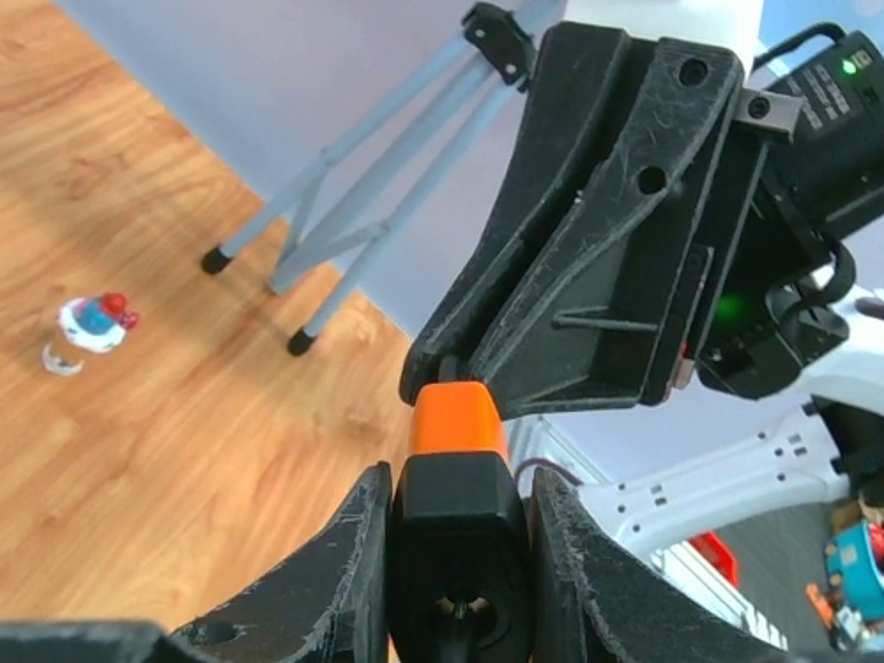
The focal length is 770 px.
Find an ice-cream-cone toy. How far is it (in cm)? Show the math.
Pixel: (94, 322)
Edges: (66, 303), (100, 354)
Span in pixels = √((100 − 66)² + (354 − 303)²) = 61 px
Real span ≈ 3.9 cm
Depth = focal length × real span / span in pixels = 770 × 3.9 / 61 = 49.2 cm
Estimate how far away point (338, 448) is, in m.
0.670
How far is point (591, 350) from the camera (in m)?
0.219
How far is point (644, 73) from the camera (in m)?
0.207
